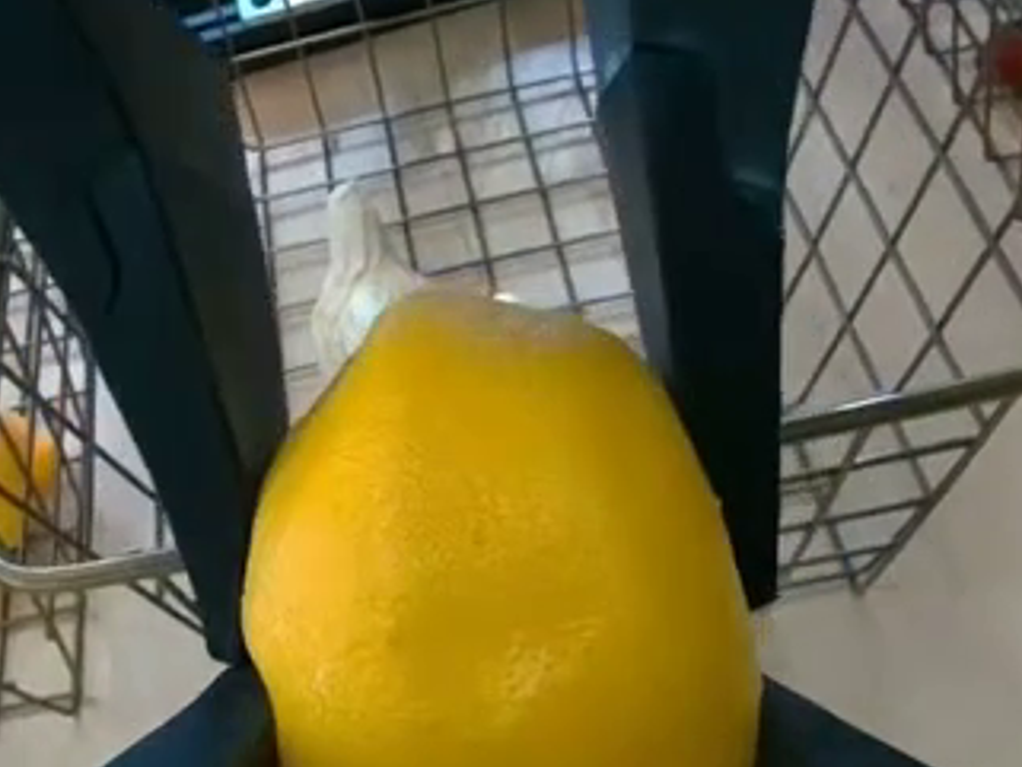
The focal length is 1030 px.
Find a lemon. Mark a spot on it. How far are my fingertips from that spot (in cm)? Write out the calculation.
Where the fingertips would meet: at (509, 696), depth ≈ 11.0 cm
Lemon: at (501, 619), depth ≈ 8.2 cm
Forward = object depth - fingertip depth = 8.2 - 11.0 = -2.8 cm
Right of the fingertips ≈ -0.3 cm
Down from the fingertips ≈ -1.1 cm
Total distance = √(forward² + right² + down²) = √((-2.8)² + (-0.3)² + (-1.1)²) = 3.0 cm
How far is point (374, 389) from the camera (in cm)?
9.2
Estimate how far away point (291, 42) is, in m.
0.41
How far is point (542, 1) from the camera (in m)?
0.42
